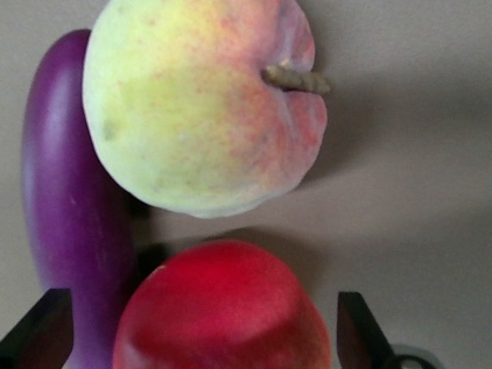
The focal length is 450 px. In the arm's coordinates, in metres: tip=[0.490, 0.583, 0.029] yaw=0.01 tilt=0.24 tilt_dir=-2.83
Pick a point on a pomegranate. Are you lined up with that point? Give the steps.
Pomegranate: at (225, 328)
Where the gripper would land: (208, 301)
Error right in the picture ≈ 0.013 m
Error up in the picture ≈ 0.008 m (measured in the arm's xy plane; from this camera angle, the point appears below the landing spot)
Picture right, in the arm's axes = (cos(yaw), sin(yaw)) = (cos(0.01), sin(0.01)) = (1.000, 0.010)
Picture up, in the arm's axes = (-sin(yaw), cos(yaw)) = (-0.010, 1.000)
Move = error right * picture right + error up * picture up = 0.013 * (1.000, 0.010) + 0.008 * (-0.010, 1.000) = (0.013, 0.008) m
New position = tip + move = (0.490, 0.583) + (0.013, 0.008) = (0.503, 0.591) m
Distance to move = sqrt(0.013^2 + 0.008^2) = 0.015 m
Lined up (within 0.02 m)? 0.015 < 0.02, so yes
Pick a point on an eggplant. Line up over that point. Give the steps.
Eggplant: at (70, 207)
Where the gripper would land: (208, 301)
Error right in the picture ≈ -0.050 m
Error up in the picture ≈ 0.034 m
Picture right, in the arm's axes = (cos(yaw), sin(yaw)) = (cos(0.01), sin(0.01)) = (1.000, 0.010)
Picture up, in the arm's axes = (-sin(yaw), cos(yaw)) = (-0.010, 1.000)
Move = error right * picture right + error up * picture up = -0.050 * (1.000, 0.010) + 0.034 * (-0.010, 1.000) = (-0.050, 0.034) m
New position = tip + move = (0.490, 0.583) + (-0.050, 0.034) = (0.440, 0.617) m
Distance to move = sqrt((-0.050)^2 + 0.034^2) = 0.060 m
Lined up to begin with (within 0.02 m)? 0.060 >= 0.02, so no
